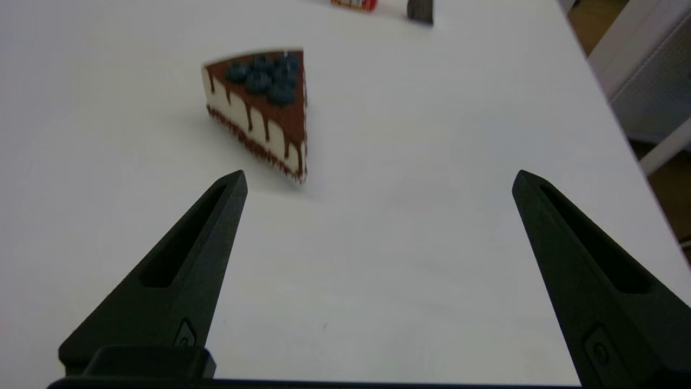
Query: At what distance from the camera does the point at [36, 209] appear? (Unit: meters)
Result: Approx. 0.19 meters
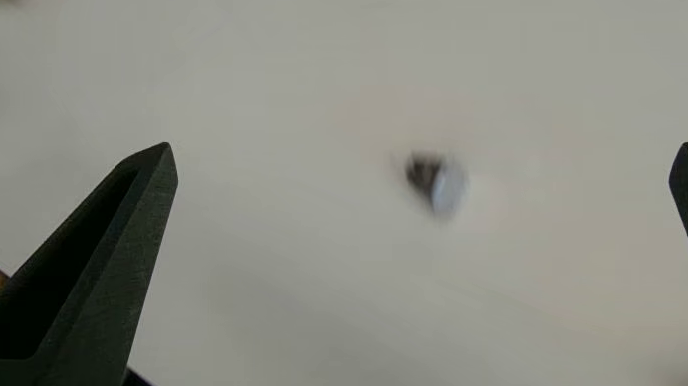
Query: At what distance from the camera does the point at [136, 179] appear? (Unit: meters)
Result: Approx. 0.11 meters
